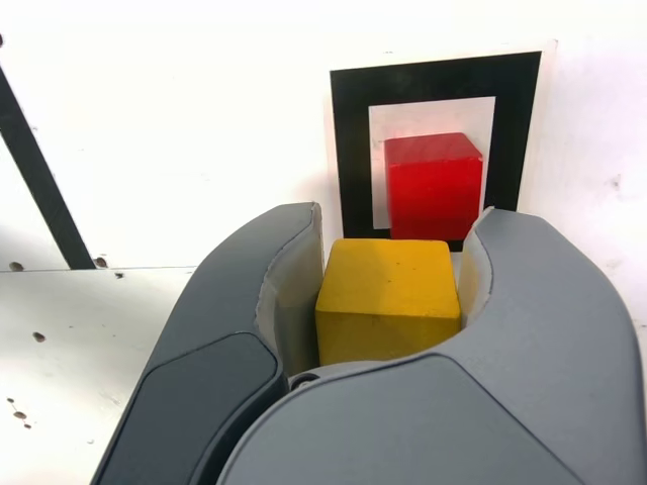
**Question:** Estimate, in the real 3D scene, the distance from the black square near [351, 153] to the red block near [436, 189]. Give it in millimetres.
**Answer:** About 57 millimetres, straight-line.

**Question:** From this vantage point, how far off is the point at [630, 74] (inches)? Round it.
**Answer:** 7 inches, roughly.

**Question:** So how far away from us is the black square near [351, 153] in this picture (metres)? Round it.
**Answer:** Roughly 0.21 metres from the viewpoint.

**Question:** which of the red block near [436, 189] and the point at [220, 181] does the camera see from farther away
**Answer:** The point at [220, 181] is further.

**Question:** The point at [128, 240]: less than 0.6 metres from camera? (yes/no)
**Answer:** Yes

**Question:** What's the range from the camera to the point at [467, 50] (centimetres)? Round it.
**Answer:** Looks like 18 centimetres.

